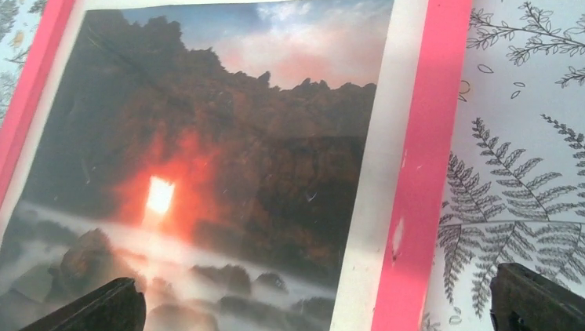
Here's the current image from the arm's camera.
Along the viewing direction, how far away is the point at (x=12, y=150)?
0.270 m
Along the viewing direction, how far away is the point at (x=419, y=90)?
0.170 m
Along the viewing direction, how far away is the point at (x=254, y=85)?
0.209 m
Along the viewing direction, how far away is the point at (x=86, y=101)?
0.259 m
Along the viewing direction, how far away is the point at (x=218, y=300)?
0.181 m
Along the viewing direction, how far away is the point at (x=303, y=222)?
0.177 m
